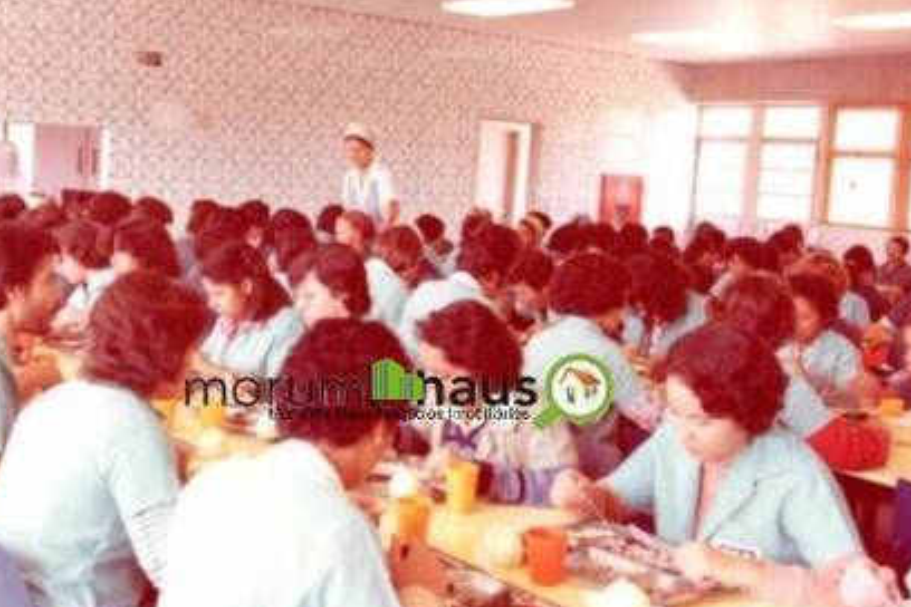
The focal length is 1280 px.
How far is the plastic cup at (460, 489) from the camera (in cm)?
235.7
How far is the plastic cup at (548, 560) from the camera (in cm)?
194.8
